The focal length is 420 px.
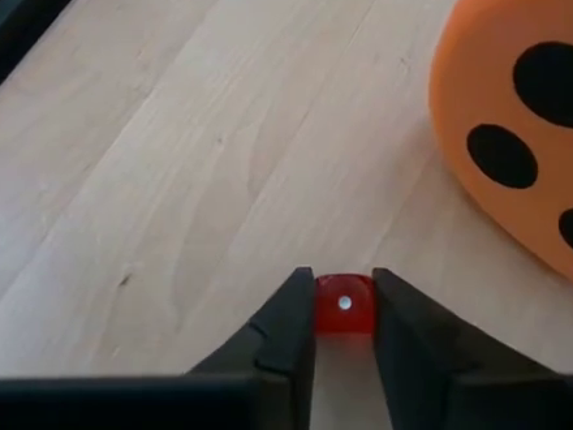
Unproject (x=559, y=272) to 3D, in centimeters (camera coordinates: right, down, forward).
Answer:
(7.0, 1.5, 10.4)

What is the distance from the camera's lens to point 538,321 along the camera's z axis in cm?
10.1

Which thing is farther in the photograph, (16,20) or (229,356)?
(16,20)

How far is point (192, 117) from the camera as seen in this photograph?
125 mm

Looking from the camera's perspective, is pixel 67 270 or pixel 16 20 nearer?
pixel 67 270

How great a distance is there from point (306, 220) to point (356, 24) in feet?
0.214

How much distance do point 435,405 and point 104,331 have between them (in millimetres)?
82

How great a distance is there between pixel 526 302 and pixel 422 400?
51mm

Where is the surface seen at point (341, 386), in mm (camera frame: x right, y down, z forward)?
(13, 41, 101)

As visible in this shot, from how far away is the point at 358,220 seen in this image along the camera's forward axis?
112 millimetres

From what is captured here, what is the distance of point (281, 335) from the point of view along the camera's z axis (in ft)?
0.230

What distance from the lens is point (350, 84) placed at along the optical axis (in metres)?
0.124

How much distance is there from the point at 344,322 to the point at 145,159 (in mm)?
72

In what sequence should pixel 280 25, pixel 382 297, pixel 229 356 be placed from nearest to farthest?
1. pixel 229 356
2. pixel 382 297
3. pixel 280 25

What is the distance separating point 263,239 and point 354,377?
0.136 ft

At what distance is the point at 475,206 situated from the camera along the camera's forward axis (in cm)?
11.1

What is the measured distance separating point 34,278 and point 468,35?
0.384 ft

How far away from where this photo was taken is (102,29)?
136 millimetres

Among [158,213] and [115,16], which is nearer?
[158,213]

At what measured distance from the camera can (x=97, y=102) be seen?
0.421ft

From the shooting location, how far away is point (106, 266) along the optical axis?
4.47 inches

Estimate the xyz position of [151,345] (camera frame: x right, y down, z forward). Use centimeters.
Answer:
(-3.3, 3.3, 10.7)

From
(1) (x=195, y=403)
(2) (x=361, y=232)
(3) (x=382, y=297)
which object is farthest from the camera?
(2) (x=361, y=232)
